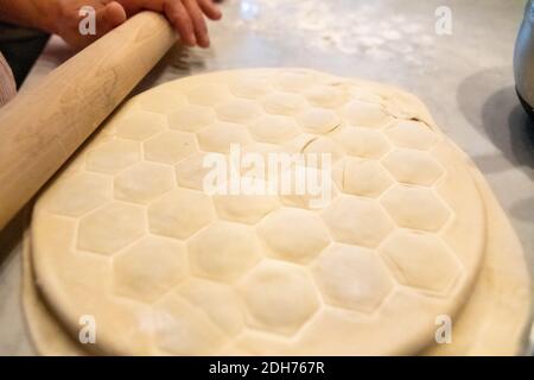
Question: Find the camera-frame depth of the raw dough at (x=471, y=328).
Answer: 33.7cm.

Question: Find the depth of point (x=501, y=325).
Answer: 33.8cm.

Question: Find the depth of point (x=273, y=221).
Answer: 37.0cm.

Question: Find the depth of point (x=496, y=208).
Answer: 40.9cm.

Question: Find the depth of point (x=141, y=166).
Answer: 41.5cm.

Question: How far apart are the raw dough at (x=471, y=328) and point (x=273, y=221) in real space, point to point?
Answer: 12.5cm.

